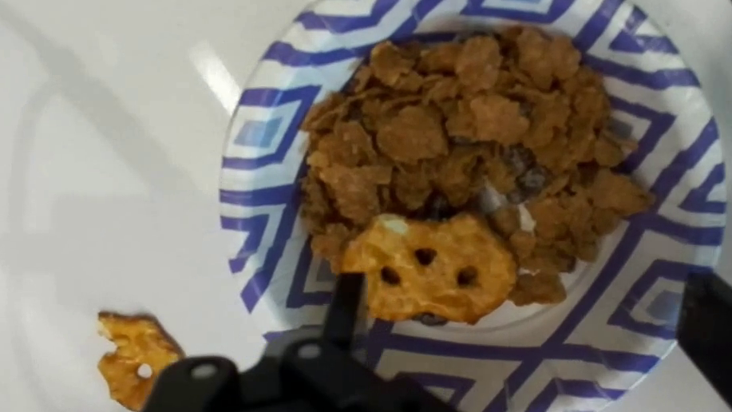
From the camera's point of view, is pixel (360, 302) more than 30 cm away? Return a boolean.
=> False
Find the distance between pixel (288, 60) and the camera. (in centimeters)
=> Maybe 16.9 cm.
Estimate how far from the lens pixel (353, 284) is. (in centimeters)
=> I'd estimate 14.5 cm.
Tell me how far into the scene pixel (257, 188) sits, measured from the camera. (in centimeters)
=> The camera is 17.9 cm from pixel (257, 188).
